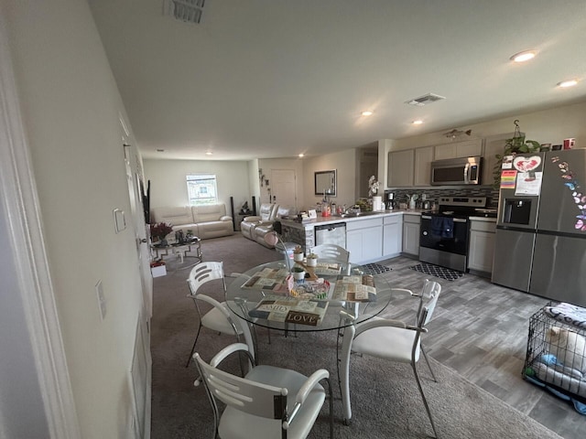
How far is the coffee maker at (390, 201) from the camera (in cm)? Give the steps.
Endpoints: (390, 191), (389, 210)
True size: about 39.4 cm
Size in pixels = sqrt((390 - 389)^2 + (210 - 191)^2) = 19 px
Focal length: about 240 px
Distance from the camera = focal length * true size / size in pixels = 240 * 39.4 / 19 = 497.7 cm
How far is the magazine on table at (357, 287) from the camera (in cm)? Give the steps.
Endpoints: (333, 289), (376, 289)
True size: about 31.2 cm
Size in pixels = 376 - 333 = 43 px
Distance from the camera = focal length * true size / size in pixels = 240 * 31.2 / 43 = 174.1 cm
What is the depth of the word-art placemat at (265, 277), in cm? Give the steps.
Endpoints: (241, 285), (285, 287)
True size: about 35.7 cm
Size in pixels = sqrt((285 - 241)^2 + (287 - 285)^2) = 44 px
Distance from the camera = focal length * true size / size in pixels = 240 * 35.7 / 44 = 194.7 cm
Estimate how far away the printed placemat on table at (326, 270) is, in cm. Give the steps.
Endpoints: (314, 268), (341, 269)
True size: about 23.9 cm
Size in pixels = sqrt((341 - 314)^2 + (269 - 268)^2) = 27 px
Distance from the camera = focal length * true size / size in pixels = 240 * 23.9 / 27 = 212.4 cm
